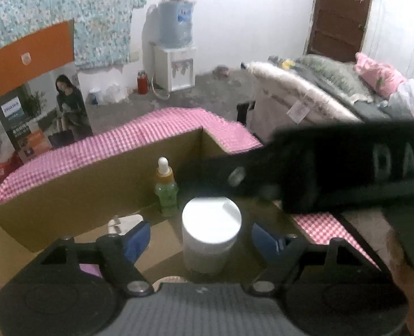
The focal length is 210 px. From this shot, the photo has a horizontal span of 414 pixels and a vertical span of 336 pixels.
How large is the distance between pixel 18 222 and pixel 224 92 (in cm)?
167.8

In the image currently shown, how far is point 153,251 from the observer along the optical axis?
265 millimetres

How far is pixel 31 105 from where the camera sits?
0.713 meters

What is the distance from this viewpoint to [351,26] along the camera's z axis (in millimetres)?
1715

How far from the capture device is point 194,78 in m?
1.662

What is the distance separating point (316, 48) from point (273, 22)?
2.743 ft

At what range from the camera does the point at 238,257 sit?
26.2 cm

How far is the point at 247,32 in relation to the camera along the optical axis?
1.812 metres

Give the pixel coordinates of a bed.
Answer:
[327, 95]

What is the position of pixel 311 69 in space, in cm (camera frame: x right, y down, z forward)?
(38.5, -36.9, 67.0)

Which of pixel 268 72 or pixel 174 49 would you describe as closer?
pixel 268 72

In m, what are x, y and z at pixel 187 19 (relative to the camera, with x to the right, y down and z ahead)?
(-0.130, -1.080, 1.288)

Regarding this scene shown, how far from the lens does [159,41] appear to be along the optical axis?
4.715ft

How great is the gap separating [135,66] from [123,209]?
5.270 ft

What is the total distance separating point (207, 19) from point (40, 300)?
2.005 metres

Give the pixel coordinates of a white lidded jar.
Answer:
[210, 232]

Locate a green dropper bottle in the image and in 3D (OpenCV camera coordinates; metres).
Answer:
[165, 190], at (-0.053, 0.029, 0.271)

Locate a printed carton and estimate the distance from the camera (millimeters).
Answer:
[43,106], 766 millimeters

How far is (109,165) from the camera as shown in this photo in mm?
229

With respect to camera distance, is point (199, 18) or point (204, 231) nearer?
point (204, 231)

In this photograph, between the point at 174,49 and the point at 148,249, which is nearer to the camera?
the point at 148,249

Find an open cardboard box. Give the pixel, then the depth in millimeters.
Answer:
(85, 180), 220 millimeters
